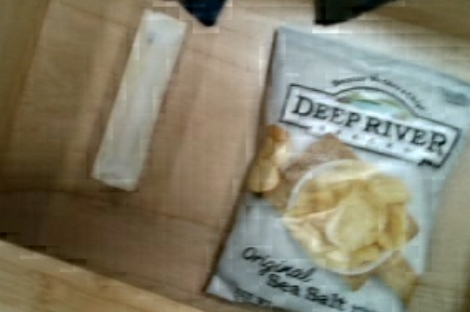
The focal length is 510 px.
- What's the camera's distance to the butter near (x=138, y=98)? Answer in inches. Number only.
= 13.2
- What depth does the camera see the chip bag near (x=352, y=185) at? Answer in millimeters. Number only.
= 312
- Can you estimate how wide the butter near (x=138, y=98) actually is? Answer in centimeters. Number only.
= 3.0
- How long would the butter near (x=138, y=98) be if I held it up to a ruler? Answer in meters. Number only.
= 0.117
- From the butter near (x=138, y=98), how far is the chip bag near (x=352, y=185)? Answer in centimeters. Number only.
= 14.4
